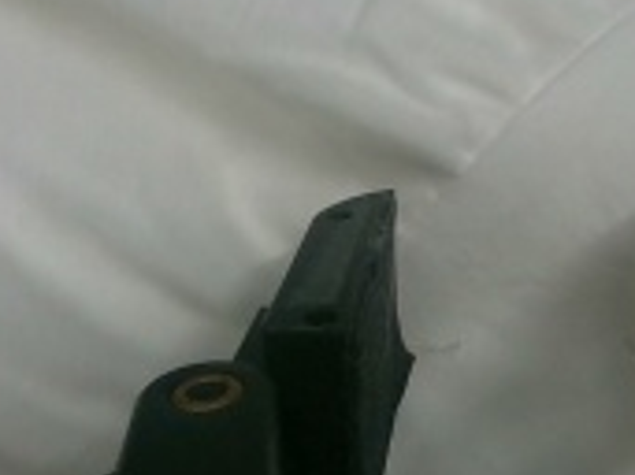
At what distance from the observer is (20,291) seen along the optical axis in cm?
15.5

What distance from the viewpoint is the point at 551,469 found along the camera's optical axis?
121 mm

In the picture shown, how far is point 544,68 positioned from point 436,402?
2.90 inches

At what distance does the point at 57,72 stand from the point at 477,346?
0.324 feet

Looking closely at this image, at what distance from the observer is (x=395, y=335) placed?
11.9 cm

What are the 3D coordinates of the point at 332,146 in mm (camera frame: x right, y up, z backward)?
(3, 18, -161)

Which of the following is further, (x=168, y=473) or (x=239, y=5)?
(x=239, y=5)

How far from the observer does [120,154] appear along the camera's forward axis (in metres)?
0.16

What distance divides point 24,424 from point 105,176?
0.155ft

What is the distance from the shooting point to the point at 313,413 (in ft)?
0.27

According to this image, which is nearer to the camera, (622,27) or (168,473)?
(168,473)

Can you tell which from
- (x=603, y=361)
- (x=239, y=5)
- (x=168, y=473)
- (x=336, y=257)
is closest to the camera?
(x=168, y=473)

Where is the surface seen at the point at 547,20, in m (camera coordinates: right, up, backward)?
(0.048, 0.046, -0.164)

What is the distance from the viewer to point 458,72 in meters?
0.16

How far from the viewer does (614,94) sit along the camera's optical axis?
0.508 feet

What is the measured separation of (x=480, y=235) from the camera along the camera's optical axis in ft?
0.47

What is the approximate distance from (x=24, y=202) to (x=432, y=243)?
7.6 centimetres

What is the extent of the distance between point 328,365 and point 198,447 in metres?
0.02

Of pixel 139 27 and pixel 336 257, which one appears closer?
pixel 336 257

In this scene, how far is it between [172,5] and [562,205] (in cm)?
8.6

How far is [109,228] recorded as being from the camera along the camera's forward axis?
158 millimetres

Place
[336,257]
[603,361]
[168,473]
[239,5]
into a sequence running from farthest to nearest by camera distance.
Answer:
[239,5] > [603,361] > [336,257] > [168,473]

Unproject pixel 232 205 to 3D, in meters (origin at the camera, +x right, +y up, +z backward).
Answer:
(-0.015, 0.006, -0.157)
